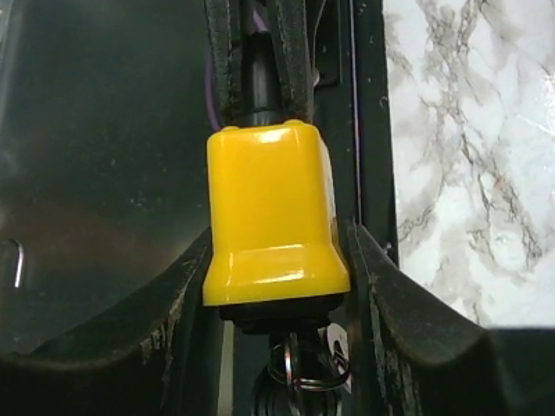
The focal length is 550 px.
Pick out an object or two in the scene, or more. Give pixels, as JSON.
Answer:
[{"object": "metal key ring", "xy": [310, 361]}]

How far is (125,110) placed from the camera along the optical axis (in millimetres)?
651

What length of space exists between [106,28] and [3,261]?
31.3 centimetres

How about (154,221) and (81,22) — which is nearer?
(154,221)

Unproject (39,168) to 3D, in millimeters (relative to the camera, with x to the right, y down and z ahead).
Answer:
(-292, -50, 683)

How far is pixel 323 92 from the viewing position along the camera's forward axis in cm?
55.3

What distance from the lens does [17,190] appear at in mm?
688

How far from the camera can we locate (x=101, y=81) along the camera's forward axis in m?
0.68

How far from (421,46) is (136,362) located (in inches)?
20.06

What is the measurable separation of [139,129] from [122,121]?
2.9 cm

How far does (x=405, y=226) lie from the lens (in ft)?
1.60

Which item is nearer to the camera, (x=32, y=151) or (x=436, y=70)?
(x=436, y=70)

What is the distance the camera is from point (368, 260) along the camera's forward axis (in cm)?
11.2

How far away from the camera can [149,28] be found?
2.197 feet

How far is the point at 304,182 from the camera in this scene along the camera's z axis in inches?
4.08

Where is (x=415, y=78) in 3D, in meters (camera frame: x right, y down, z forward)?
(0.134, -0.126, 0.516)

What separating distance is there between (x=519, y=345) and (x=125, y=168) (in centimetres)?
62.5

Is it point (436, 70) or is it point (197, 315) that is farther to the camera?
point (436, 70)
